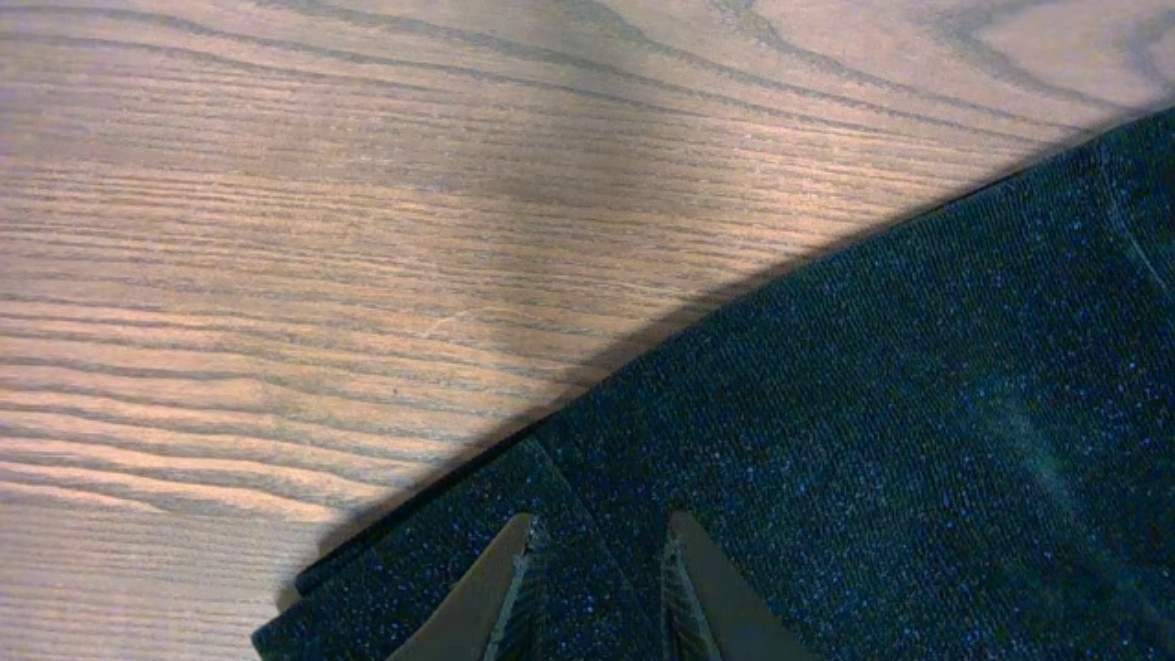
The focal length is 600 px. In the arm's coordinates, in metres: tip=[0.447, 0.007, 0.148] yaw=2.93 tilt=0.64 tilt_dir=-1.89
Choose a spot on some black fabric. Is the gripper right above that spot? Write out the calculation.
Black fabric: pixel (900, 423)
Going straight down, the gripper lands at: (559, 479)
Error right in the image: about 0.147 m
Error up in the image: about 0.023 m
Image right, in the arm's axes = (cos(yaw), sin(yaw)) = (cos(2.93), sin(2.93)) = (-0.978, 0.210)
Image up, in the arm's axes = (-sin(yaw), cos(yaw)) = (-0.210, -0.978)
Move = error right * image right + error up * image up = 0.147 * (-0.978, 0.210) + 0.023 * (-0.210, -0.978) = (-0.149, 0.008) m
Target = tip + move = (0.447, 0.007) + (-0.149, 0.008) = (0.298, 0.015) m
Distance to move = sqrt((-0.149)^2 + 0.008^2) = 0.149 m
Lined up (within 0.02 m)? 0.149 >= 0.02, so no
